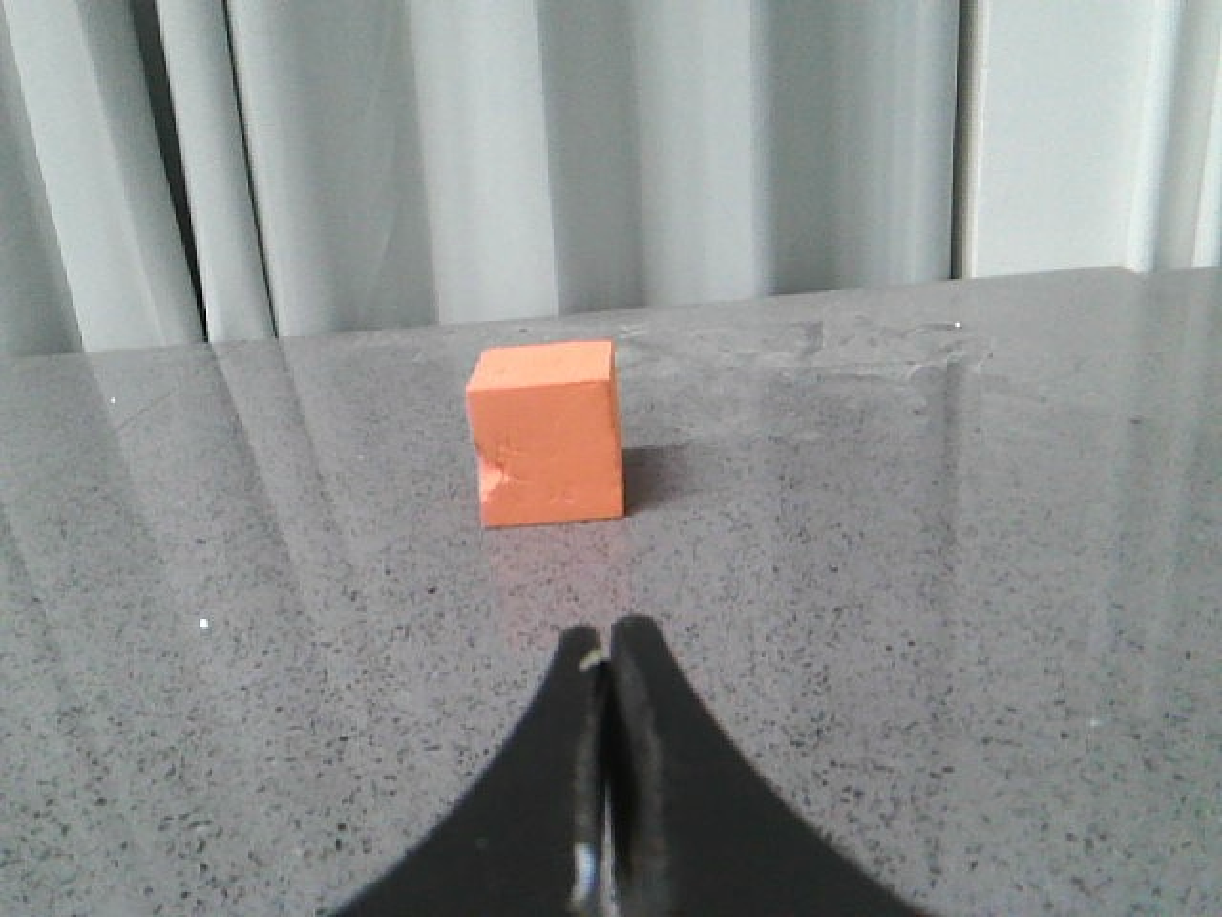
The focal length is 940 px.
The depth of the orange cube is 37.6 cm.
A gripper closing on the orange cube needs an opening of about 5.9 cm.
